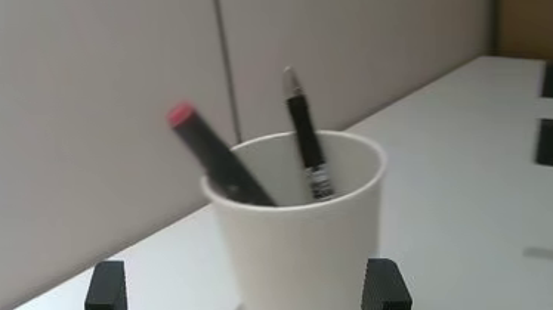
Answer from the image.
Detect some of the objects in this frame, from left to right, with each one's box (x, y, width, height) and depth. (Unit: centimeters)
black marker: [167, 102, 109, 105]; 28.6 cm
black pen: [284, 66, 50, 135]; 30.6 cm

